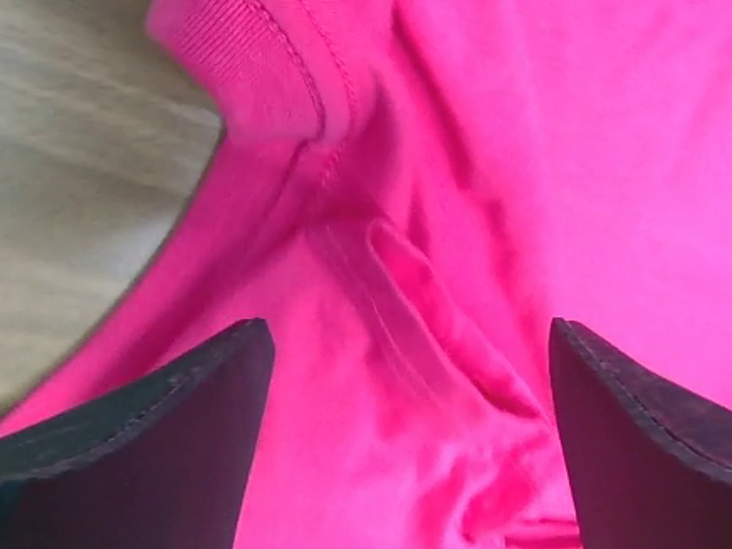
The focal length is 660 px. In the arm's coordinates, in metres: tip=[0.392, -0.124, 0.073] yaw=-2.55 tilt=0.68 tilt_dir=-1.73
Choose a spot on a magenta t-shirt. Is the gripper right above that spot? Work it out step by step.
Magenta t-shirt: pixel (524, 88)
Where the gripper would land: (324, 251)
Error right in the image ~ 0.066 m
Error up in the image ~ 0.042 m
Image right, in the arm's axes = (cos(yaw), sin(yaw)) = (cos(-2.55), sin(-2.55)) = (-0.830, -0.558)
Image up, in the arm's axes = (-sin(yaw), cos(yaw)) = (0.558, -0.830)
Move = error right * image right + error up * image up = 0.066 * (-0.830, -0.558) + 0.042 * (0.558, -0.830) = (-0.031, -0.072) m
Target = tip + move = (0.392, -0.124) + (-0.031, -0.072) = (0.361, -0.196) m
Distance to move = sqrt((-0.031)**2 + (-0.072)**2) = 0.078 m
Lined up (within 0.02 m)? 0.078 >= 0.02, so no
